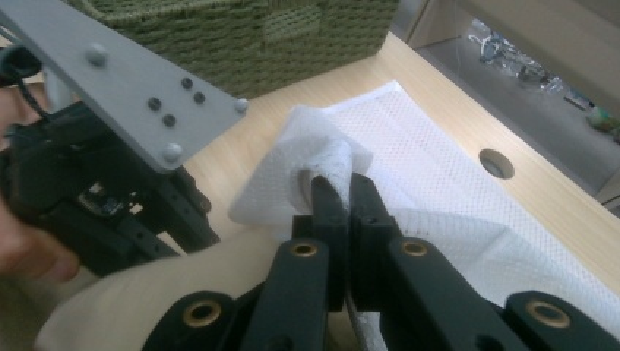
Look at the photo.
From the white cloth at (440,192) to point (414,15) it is 158.6cm.
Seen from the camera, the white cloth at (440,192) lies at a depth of 35.0cm.
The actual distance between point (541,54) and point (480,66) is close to 61.6cm.
